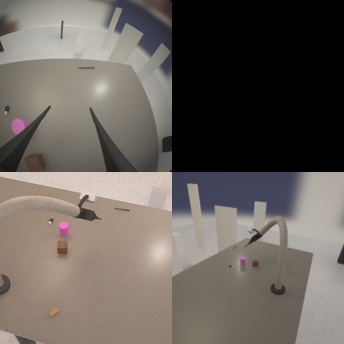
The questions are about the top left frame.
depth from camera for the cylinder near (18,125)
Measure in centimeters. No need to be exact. 12 cm.
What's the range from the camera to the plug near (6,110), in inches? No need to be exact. 6 in.
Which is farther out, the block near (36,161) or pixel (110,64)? Pixel (110,64).
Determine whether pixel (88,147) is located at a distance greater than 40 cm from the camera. Nope.
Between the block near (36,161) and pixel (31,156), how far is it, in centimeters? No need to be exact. 2 cm.
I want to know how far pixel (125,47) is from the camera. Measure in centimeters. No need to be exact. 127 cm.
